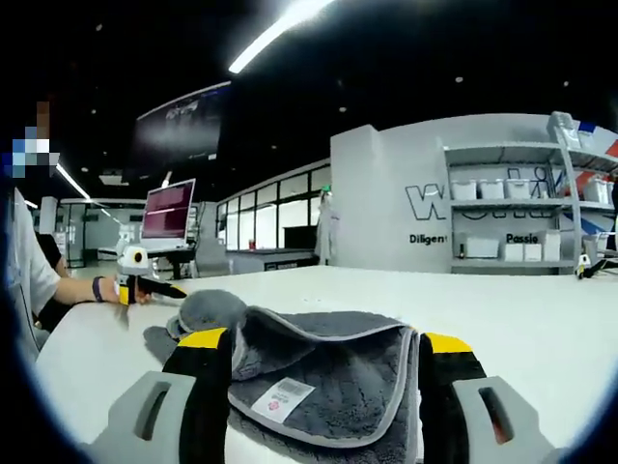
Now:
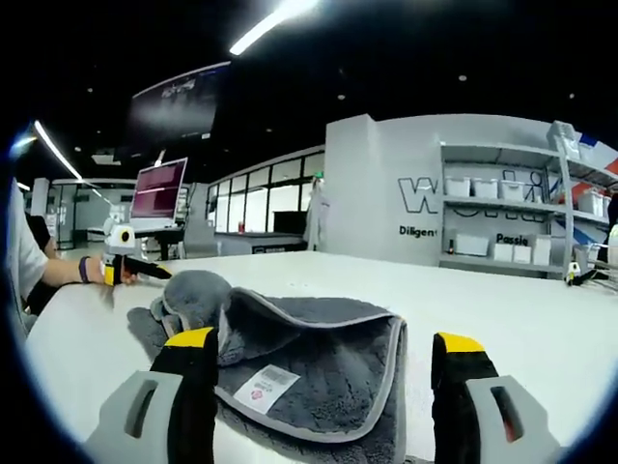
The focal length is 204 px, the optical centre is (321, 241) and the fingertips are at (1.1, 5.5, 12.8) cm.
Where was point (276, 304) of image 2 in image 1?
[291, 321]
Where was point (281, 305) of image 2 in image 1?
[295, 321]
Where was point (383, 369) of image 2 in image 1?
[395, 378]
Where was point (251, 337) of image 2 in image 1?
[267, 353]
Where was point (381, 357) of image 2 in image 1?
[393, 366]
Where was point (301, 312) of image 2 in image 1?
[315, 327]
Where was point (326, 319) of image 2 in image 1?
[339, 332]
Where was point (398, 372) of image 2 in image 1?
[410, 380]
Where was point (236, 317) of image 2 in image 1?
[252, 335]
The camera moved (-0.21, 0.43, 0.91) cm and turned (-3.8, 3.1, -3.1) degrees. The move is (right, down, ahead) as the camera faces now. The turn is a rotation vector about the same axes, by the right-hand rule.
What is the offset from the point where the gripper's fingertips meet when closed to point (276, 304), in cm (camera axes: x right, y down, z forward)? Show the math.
Same point in image 1: (291, 321)
Lens distortion: small
With the camera's turn undone = (291, 321) rotated by (3.8, -3.1, 3.1) degrees = (277, 304)
Parallax in x = 277 − 276 = 1 px, too small to triangulate
Estimated depth ≈ 18.7 cm
Right of the camera ≈ -4.3 cm
Down from the camera ≈ 6.2 cm
Offset = (right, down, depth) − fingertips = (-4.3, 6.2, 18.7) − (1.1, 5.5, 12.8) = (-5.4, 0.7, 5.9) cm
If I closed now, would that point be between the fingertips? no
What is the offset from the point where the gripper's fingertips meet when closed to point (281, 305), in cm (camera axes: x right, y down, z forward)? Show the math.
Same point in image 1: (295, 321)
Lens distortion: small
With the camera's turn undone = (295, 321) rotated by (3.8, -3.1, 3.1) degrees = (281, 305)
Parallax in x = 281 − 281 = 0 px, too small to triangulate
Estimated depth ≈ 18.6 cm
Right of the camera ≈ -3.8 cm
Down from the camera ≈ 6.2 cm
Offset = (right, down, depth) − fingertips = (-3.8, 6.2, 18.6) − (1.1, 5.5, 12.8) = (-4.9, 0.7, 5.8) cm
If I closed now, would that point be between the fingertips? no
